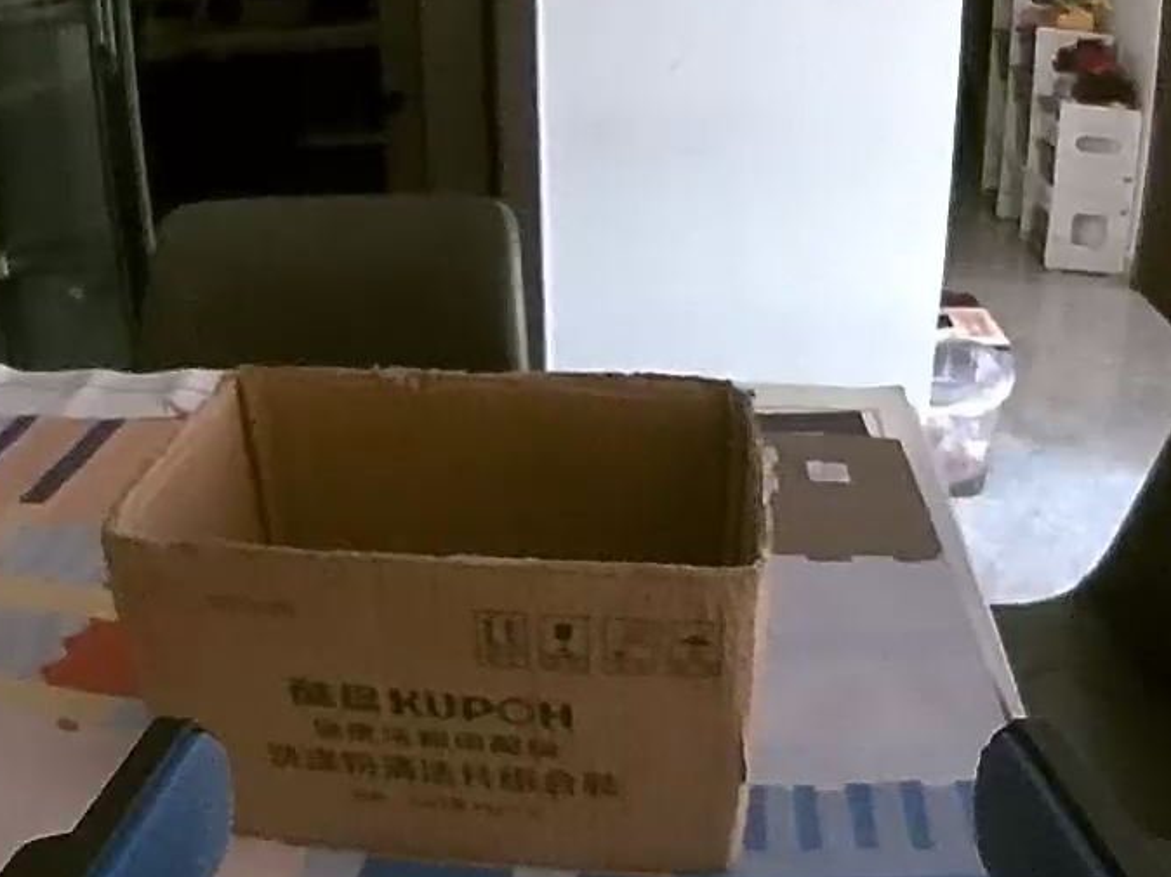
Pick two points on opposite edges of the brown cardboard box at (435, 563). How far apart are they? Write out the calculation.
Real size ≈ 20.3 cm
Edge pixels: (419, 853), (446, 376)
Size in pixels = sqrt((446 - 419)^2 + (853 - 376)^2) = 478 px
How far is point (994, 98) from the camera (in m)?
4.035
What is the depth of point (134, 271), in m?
1.802
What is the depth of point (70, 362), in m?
1.930
